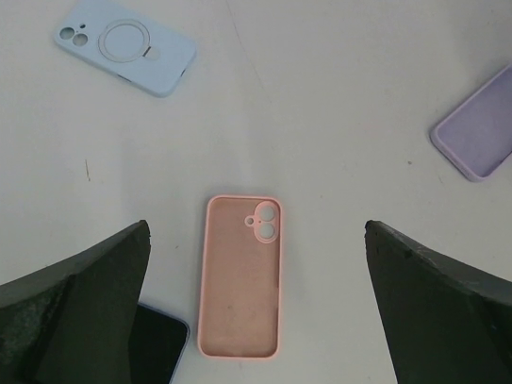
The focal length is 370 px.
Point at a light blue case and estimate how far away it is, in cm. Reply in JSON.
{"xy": [123, 43], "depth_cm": 40.6}
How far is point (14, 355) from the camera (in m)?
0.068
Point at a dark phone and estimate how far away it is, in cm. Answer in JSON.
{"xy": [149, 354], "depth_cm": 32.7}
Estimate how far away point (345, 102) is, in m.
0.406
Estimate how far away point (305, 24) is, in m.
0.430
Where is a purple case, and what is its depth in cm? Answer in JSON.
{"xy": [495, 120], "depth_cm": 40.4}
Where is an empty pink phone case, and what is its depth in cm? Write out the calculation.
Pixel: (240, 278)
Endpoints: (237, 358), (243, 196)
Apparent size = sqrt((243 - 237)**2 + (358 - 196)**2) = 162 px
True size ~ 15.2 cm
Distance from the camera = focal length * true size / apparent size = 370 * 15.2 / 162 = 34.7 cm
